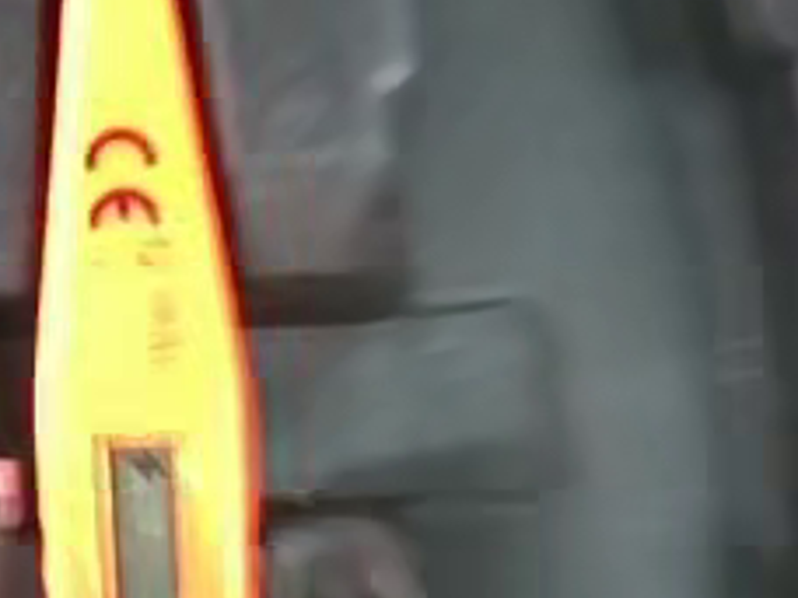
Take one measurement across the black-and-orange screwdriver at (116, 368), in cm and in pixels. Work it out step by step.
Physical span ≈ 1.7 cm
Endpoints: (37, 373), (247, 362)
Span in the image = √((247 − 37)² + (373 − 362)²) = 210 px
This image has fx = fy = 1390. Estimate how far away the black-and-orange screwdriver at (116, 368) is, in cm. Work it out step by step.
Depth = focal length × physical span / span in the image = 1390 × 1.7 / 210 = 11.3 cm
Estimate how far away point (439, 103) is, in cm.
13.5
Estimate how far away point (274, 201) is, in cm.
11.7
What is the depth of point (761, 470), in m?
0.13
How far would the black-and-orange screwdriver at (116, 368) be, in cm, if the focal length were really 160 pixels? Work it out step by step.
Depth = focal length × physical span / span in the image = 160 × 1.7 / 210 = 1.3 cm
